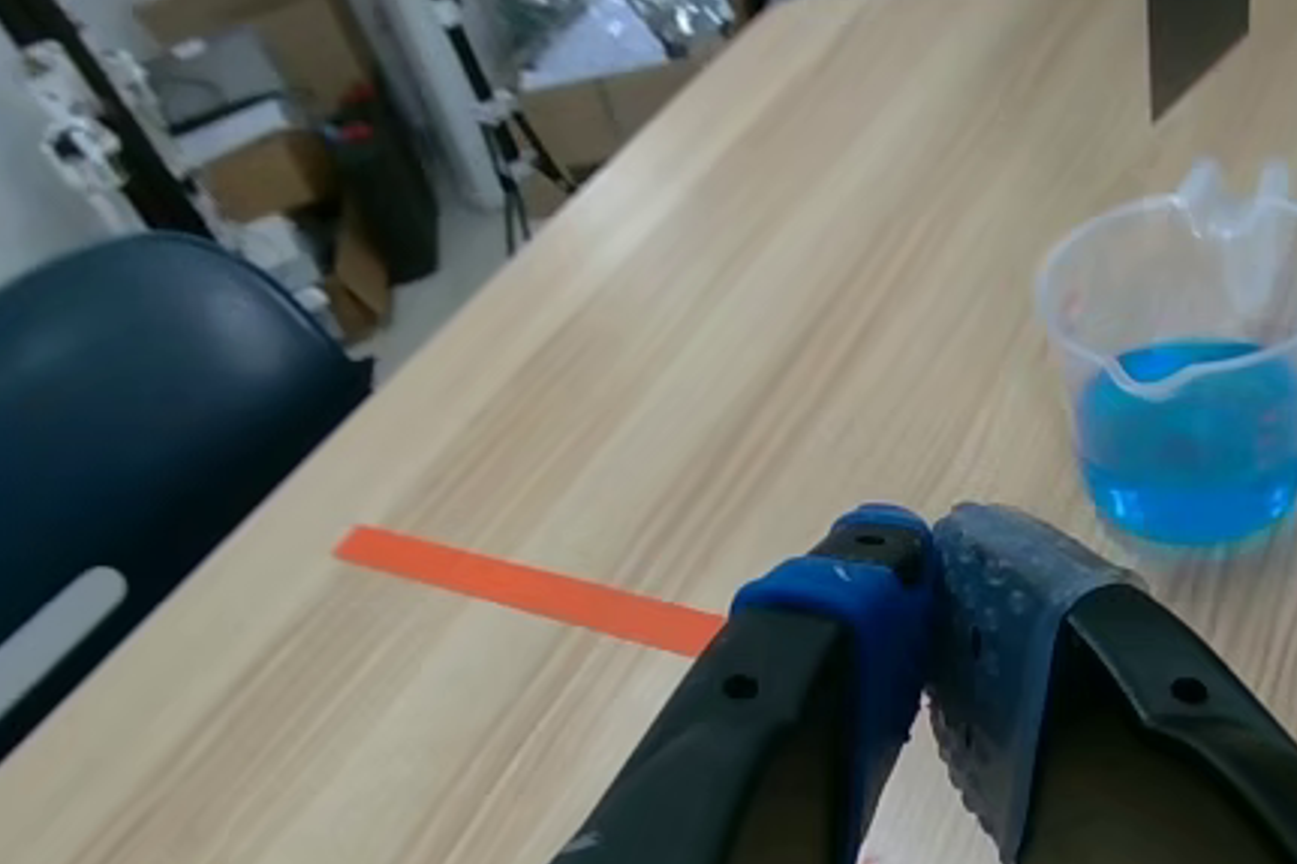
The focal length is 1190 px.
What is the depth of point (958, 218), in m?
0.571
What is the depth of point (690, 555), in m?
0.449
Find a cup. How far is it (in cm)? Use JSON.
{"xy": [1190, 305], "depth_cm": 40.7}
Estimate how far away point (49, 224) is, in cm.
191.1
